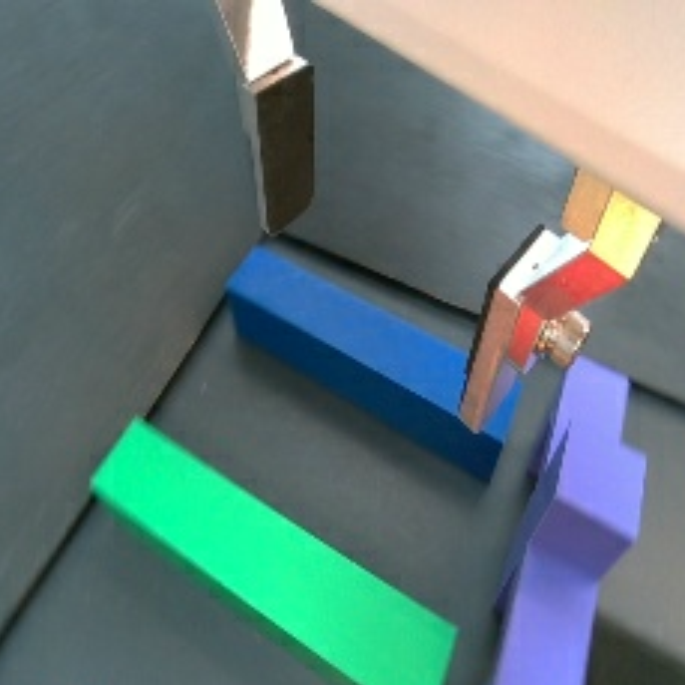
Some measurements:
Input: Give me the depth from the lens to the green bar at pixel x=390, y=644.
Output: roughly 21.4 cm
